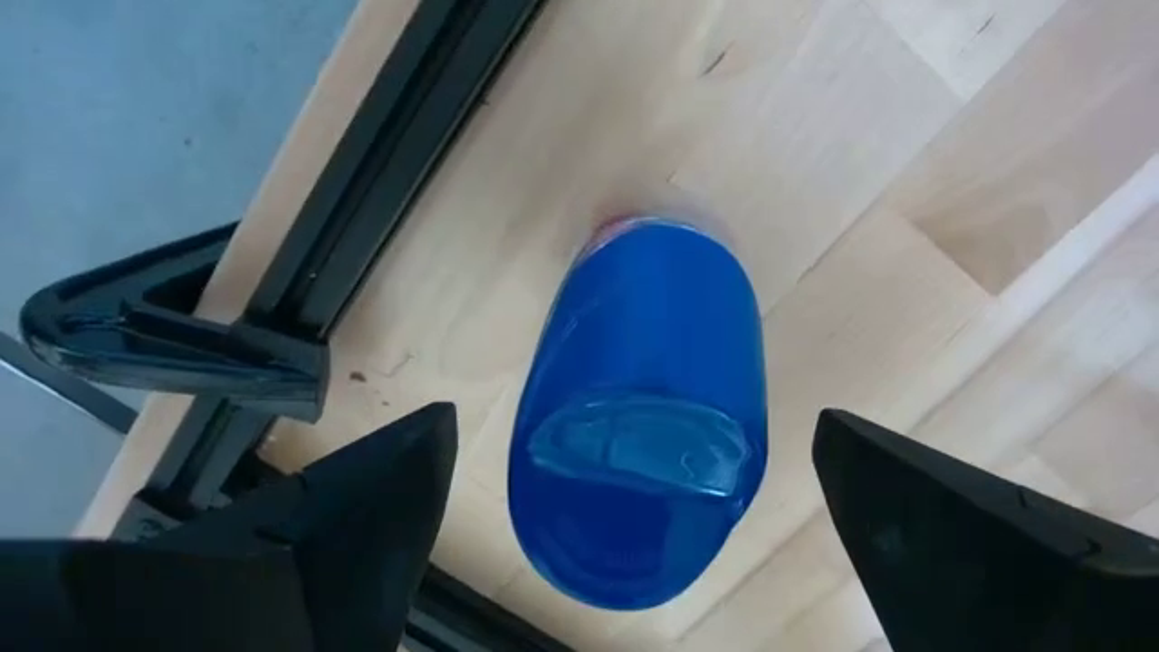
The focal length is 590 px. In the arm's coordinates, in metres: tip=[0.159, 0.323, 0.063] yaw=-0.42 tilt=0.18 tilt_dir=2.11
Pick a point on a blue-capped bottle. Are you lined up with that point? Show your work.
Blue-capped bottle: pixel (638, 431)
Going straight down, the gripper lands at: (639, 433)
Offset right in the picture ≈ 0.002 m
Offset up in the picture ≈ 0.011 m
Picture right, in the arm's axes = (cos(yaw), sin(yaw)) = (cos(-0.42), sin(-0.42)) = (0.913, -0.408)
Picture up, in the arm's axes = (-sin(yaw), cos(yaw)) = (0.408, 0.913)
Move = offset right × picture right + offset up × picture up = 0.002 × (0.913, -0.408) + 0.011 × (0.408, 0.913) = (0.006, 0.009) m
New position = tip + move = (0.159, 0.323) + (0.006, 0.009) = (0.165, 0.332) m
Length of the move = √(0.006² + 0.009²) = 0.011 m
Lined up (within 0.02 m)? 0.011 < 0.02, so yes
